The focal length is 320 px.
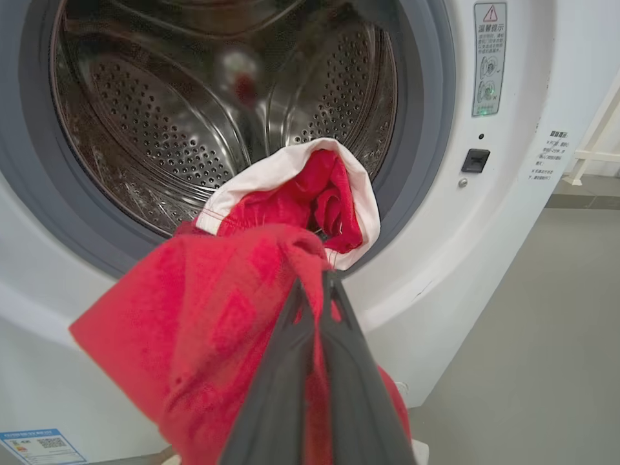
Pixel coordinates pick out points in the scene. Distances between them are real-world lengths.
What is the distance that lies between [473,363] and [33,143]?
71.9cm

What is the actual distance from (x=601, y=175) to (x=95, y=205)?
1.701 metres

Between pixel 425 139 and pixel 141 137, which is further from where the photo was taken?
pixel 141 137

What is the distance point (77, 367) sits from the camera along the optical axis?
304mm

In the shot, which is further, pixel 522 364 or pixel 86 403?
pixel 522 364

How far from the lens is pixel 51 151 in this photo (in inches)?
9.23

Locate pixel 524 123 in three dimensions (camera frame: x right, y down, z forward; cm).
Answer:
(17.2, -8.8, 24.0)

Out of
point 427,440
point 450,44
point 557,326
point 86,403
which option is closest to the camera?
point 450,44

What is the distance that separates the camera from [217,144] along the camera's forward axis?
53.1 centimetres

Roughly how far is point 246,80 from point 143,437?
50.5 centimetres

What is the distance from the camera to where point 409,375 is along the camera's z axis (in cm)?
45.7

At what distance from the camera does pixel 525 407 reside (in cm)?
54.6

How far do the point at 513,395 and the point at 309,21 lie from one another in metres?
0.716

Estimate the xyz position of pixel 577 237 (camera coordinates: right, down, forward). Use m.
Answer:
(0.904, 0.018, 1.008)

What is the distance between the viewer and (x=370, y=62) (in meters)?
0.483

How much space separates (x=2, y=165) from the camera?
20.0 centimetres

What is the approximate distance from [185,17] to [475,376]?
0.756 meters

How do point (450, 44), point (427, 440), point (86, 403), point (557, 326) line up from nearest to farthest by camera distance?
point (450, 44) < point (86, 403) < point (427, 440) < point (557, 326)

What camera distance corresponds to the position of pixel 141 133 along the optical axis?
1.662ft

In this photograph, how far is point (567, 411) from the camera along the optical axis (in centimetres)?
54.3

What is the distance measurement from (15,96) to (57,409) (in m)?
0.326

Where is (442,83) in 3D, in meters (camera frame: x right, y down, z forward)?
(0.094, -0.106, 0.217)

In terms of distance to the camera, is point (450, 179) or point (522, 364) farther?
point (522, 364)
